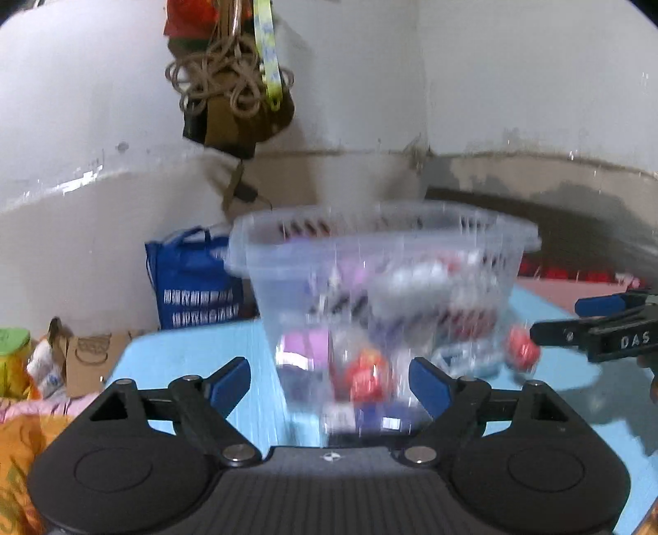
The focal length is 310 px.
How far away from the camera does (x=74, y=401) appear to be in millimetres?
532

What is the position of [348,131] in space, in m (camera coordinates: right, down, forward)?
(0.074, -0.587, 1.008)

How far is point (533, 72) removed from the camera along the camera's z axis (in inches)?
27.72

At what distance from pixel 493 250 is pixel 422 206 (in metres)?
0.191

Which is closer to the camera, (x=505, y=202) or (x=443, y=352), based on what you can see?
(x=443, y=352)

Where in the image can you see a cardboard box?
(95, 353)

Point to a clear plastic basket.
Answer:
(382,288)

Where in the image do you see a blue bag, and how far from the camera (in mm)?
(193, 283), 735 mm

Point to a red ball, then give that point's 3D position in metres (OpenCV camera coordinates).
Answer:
(522, 350), at (0.177, 0.052, 0.236)

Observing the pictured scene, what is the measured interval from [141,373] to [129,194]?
650 mm

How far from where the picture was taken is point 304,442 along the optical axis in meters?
0.202

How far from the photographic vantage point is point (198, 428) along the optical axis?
7.0cm

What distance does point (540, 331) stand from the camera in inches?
7.10

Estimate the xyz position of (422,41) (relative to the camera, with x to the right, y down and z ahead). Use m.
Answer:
(0.442, -1.185, 1.034)

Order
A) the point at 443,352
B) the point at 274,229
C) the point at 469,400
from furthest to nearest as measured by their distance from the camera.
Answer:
the point at 274,229 → the point at 443,352 → the point at 469,400

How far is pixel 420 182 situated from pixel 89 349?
141.6 centimetres

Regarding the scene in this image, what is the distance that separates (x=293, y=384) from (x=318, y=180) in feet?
3.018

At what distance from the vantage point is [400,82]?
1.051m

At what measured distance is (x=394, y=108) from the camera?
1.077 metres

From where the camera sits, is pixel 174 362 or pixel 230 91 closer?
pixel 174 362

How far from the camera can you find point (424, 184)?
4.189 feet

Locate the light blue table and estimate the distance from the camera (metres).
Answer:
(185, 353), 0.309 metres
